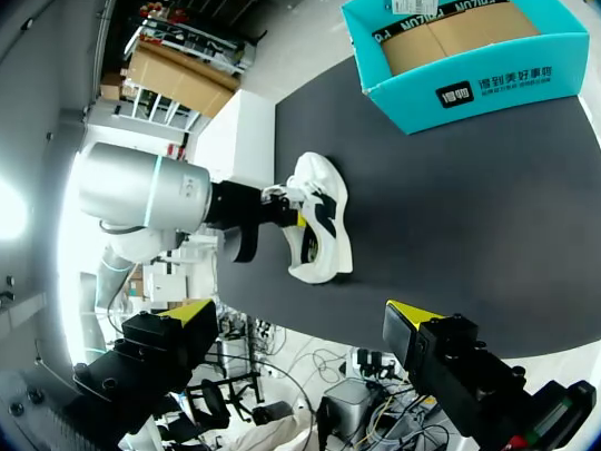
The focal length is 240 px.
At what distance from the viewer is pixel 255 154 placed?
25.52 inches

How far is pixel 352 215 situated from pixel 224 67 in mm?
3751

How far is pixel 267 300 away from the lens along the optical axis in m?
0.661

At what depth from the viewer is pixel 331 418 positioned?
90.3 cm

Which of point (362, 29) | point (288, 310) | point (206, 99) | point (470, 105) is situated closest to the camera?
point (470, 105)

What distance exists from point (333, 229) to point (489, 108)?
37.5 cm

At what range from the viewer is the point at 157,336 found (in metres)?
0.065

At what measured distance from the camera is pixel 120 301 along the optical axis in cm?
125.1

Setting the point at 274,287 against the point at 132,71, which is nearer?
the point at 274,287

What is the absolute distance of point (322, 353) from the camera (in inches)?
56.05

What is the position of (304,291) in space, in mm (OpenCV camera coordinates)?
(9, 159, 555)

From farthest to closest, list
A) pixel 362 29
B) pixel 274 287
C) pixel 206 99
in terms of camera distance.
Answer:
pixel 206 99 > pixel 274 287 > pixel 362 29

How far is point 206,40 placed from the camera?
2462 mm

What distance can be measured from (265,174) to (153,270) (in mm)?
3875

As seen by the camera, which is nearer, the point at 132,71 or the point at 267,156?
the point at 267,156

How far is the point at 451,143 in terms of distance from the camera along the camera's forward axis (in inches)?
13.01

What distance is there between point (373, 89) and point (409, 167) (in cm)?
17.1

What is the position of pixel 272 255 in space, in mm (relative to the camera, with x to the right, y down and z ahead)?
(-80, 85, 661)

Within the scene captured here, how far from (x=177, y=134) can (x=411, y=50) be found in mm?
5598

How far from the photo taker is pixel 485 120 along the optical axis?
27.8 centimetres

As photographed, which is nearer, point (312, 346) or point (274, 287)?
point (274, 287)

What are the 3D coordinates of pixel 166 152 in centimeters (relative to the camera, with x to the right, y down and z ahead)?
(-313.3, -169.9, 467.7)

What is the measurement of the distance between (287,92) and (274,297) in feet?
6.868
